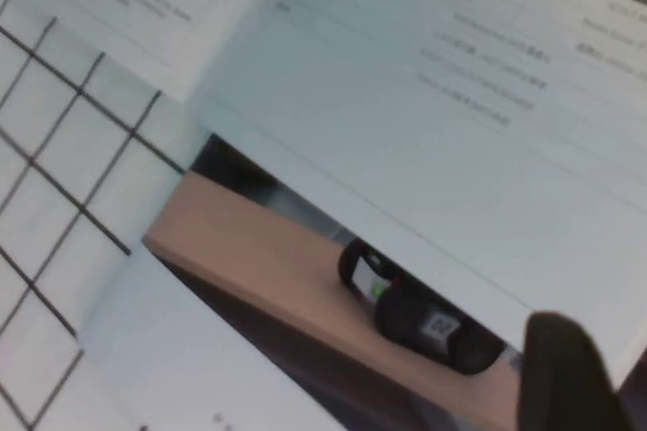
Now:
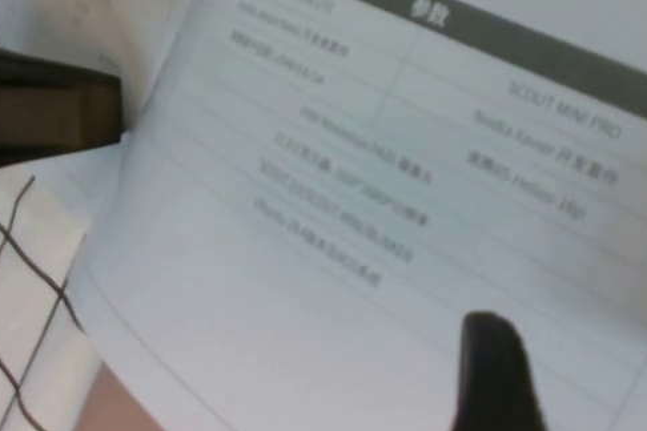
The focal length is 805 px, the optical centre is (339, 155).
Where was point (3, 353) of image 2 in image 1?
[69, 189]
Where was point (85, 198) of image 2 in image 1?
[177, 59]
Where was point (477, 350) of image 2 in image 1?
on the gripper
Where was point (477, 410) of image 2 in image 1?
on the gripper
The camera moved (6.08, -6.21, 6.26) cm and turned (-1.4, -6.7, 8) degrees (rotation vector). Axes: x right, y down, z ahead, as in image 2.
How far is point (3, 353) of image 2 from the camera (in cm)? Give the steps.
Match in image 1: (69, 189)
Lens distortion: small
With the camera's turn undone = (69, 189) rotated by (1.4, 6.7, -8) degrees = (176, 198)
Disparity in x = 176 - 3 = 173 px
Pixels from centre = 176 - 339 = -163 px
Depth = (focal length · move right - pixels from centre · move ahead) / disparity = (805 · 6.08 - (-163) · 6.26) / 173 = (4894.4 - (-1020.38)) / 173 = 5914.78 / 173 = 34.2 cm
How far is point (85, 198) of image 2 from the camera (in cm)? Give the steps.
Match in image 1: (177, 59)
Lens distortion: small
With the camera's turn undone = (177, 59) rotated by (1.4, 6.7, -8) degrees = (260, 58)
Disparity in x = 260 - 85 = 175 px
Pixels from centre = 260 - 339 = -79 px
Depth = (focal length · move right - pixels from centre · move ahead) / disparity = (805 · 6.08 - (-79) · 6.26) / 175 = (4894.4 - (-494.54)) / 175 = 5388.94 / 175 = 30.8 cm
